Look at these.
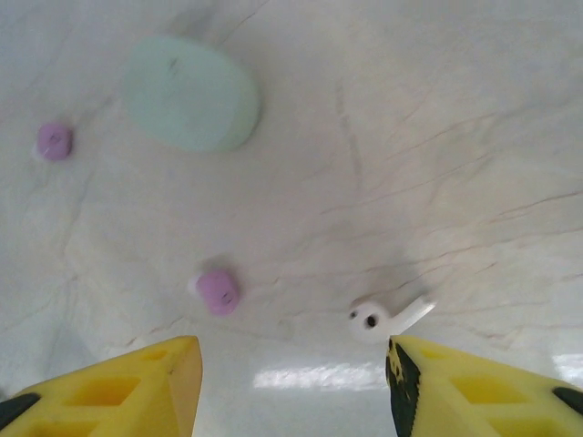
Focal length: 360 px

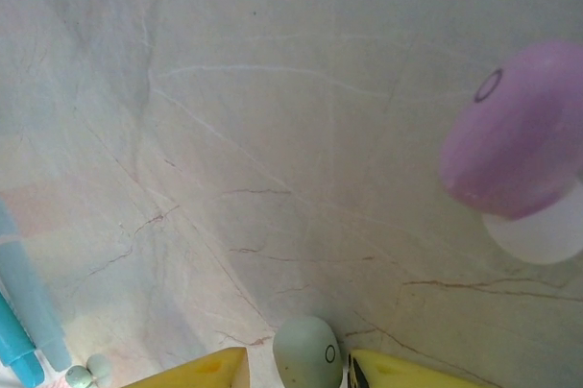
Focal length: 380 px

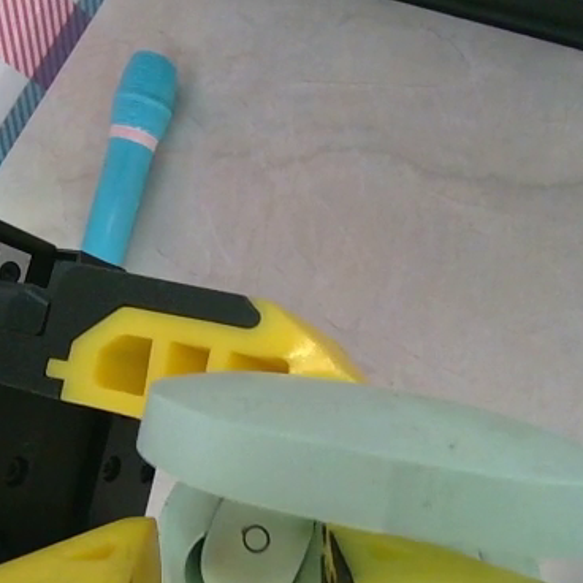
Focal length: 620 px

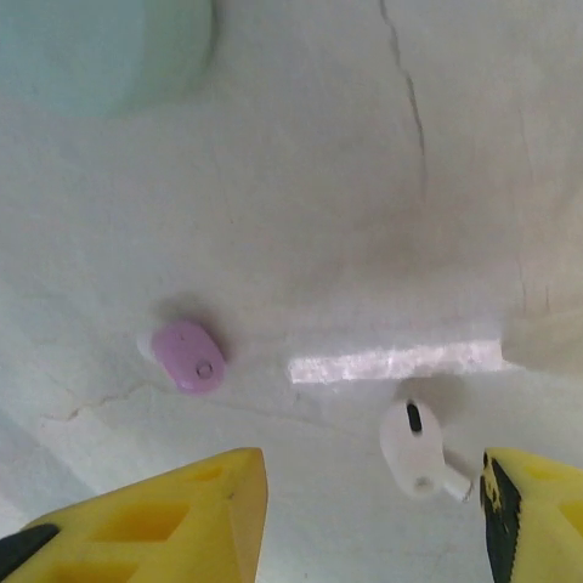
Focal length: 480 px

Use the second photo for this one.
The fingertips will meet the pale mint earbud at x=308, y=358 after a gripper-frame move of 0.2 cm right, 0.7 cm up and 0.4 cm back.
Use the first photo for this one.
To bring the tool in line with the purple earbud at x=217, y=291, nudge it left.
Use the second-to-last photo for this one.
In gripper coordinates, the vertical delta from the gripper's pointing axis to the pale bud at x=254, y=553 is 0.3 cm down.
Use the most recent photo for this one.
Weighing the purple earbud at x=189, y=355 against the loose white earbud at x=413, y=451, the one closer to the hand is the loose white earbud.
